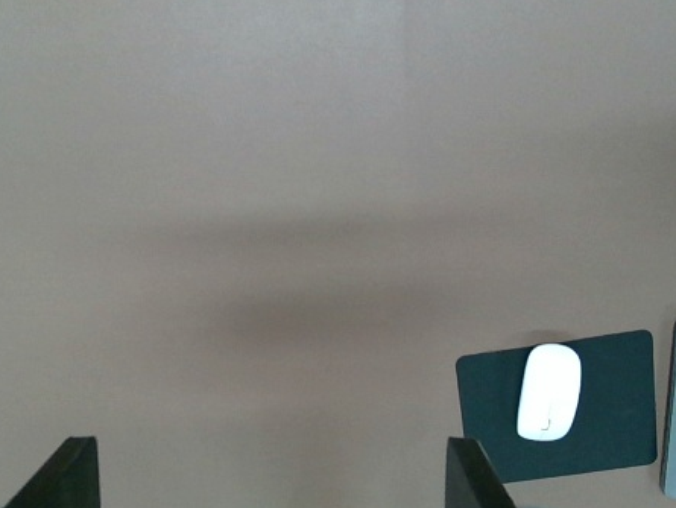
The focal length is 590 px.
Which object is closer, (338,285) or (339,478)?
(338,285)

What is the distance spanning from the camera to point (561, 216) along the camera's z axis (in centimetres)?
59.5

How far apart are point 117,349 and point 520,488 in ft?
1.56

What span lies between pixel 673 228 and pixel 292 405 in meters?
0.43

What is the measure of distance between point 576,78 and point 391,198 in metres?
0.21

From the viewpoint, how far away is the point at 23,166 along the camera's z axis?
0.57 m

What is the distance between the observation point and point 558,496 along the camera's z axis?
0.69 meters

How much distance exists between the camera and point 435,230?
59.8cm

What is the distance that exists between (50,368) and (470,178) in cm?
49.2

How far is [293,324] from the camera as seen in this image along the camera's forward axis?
0.62 meters

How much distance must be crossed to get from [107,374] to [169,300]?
4.54 inches

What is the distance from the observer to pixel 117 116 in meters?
0.56

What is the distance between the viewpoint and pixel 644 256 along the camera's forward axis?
607 millimetres

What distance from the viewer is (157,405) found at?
65.0 cm

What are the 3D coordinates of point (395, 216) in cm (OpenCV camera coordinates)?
(5.7, -3.8, 59.4)

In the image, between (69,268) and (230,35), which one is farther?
(69,268)

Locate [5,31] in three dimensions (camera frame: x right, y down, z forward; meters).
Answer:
(-0.320, -0.214, 0.538)

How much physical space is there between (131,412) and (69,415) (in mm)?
72

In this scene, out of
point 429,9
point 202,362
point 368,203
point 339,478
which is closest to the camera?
point 429,9

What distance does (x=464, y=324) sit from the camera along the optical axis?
0.63 meters

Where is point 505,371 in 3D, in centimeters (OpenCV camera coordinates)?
(17.7, 12.5, 64.1)

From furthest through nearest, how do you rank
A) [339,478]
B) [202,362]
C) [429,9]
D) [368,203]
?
[339,478] > [202,362] > [368,203] > [429,9]
